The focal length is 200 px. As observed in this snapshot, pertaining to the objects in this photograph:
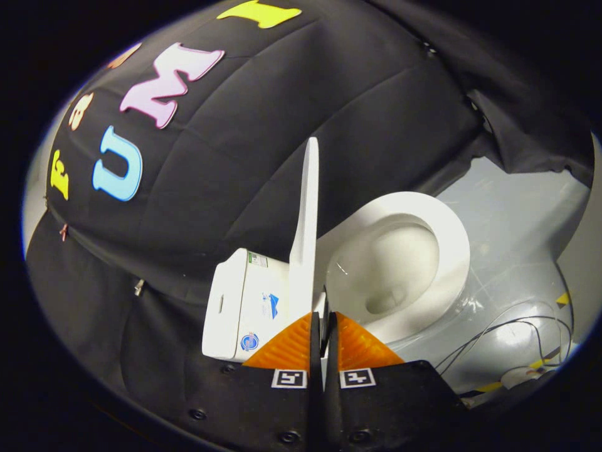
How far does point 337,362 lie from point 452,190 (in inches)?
40.60

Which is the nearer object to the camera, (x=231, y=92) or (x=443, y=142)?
(x=231, y=92)

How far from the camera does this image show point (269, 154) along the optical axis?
668 mm

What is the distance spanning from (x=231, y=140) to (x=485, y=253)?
1.002 m

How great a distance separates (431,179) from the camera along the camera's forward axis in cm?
78.5

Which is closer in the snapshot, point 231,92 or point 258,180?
point 231,92

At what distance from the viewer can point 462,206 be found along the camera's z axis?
2.204ft

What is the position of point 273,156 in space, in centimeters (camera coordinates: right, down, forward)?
(-10.2, -28.0, 67.5)

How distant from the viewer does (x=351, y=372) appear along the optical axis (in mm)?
62

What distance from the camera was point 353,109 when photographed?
567 mm

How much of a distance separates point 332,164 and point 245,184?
1.109ft

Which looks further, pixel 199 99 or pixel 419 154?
pixel 419 154

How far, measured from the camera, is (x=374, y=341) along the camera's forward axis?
3.63 inches

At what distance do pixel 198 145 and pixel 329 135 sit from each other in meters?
0.472

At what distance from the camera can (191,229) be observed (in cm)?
85.4

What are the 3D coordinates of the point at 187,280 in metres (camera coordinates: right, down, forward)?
(-0.747, 0.391, 1.109)

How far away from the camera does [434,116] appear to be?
56.7cm
